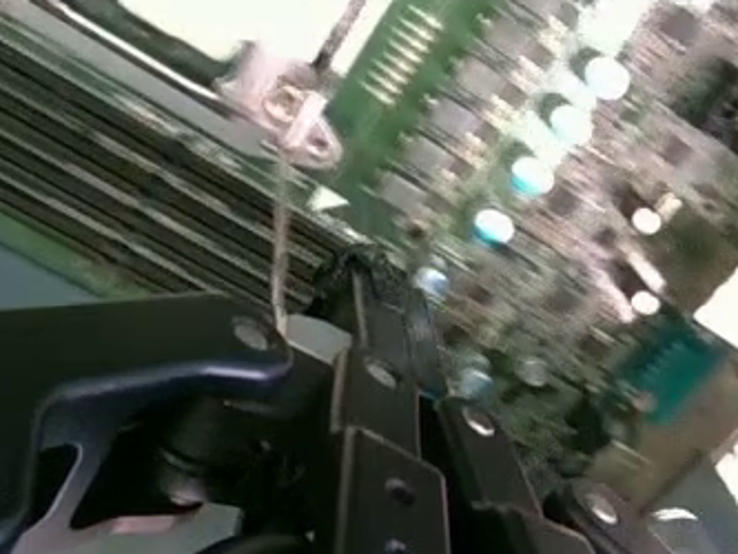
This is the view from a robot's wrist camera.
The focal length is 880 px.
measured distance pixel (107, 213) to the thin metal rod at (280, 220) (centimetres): 4.3
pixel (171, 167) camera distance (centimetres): 21.3
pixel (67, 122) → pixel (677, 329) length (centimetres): 16.3
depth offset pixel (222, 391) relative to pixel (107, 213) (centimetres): -10.9
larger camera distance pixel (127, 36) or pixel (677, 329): pixel (677, 329)
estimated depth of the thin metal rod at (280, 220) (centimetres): 21.9
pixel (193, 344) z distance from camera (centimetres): 10.7
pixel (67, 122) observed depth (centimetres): 20.7
